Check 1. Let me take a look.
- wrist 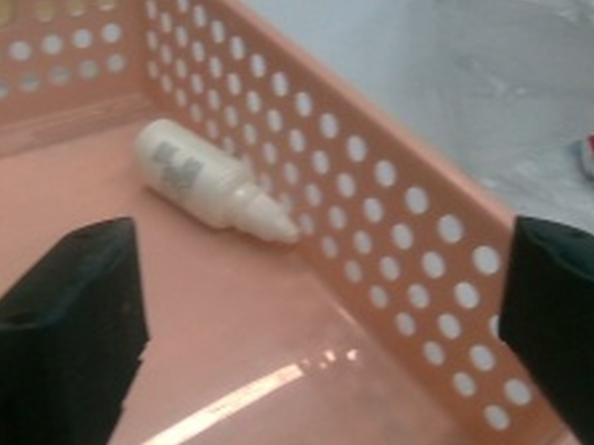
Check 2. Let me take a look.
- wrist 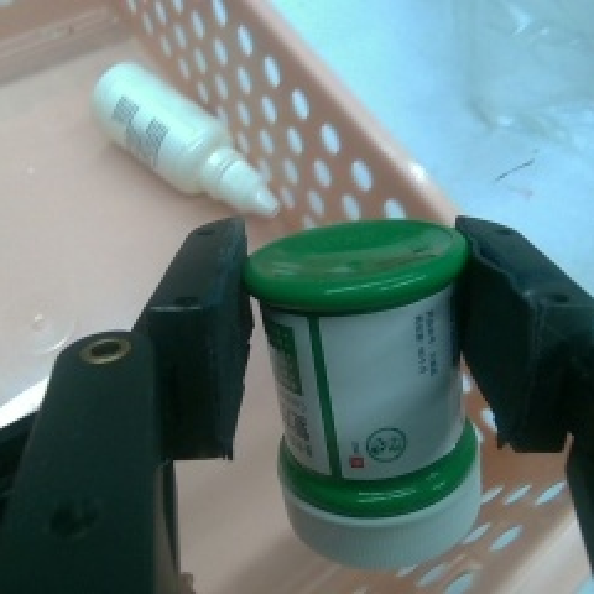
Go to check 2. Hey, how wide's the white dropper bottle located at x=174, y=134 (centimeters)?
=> 2.9 centimeters
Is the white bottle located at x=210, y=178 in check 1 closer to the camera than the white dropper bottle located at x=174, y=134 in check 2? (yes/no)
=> no
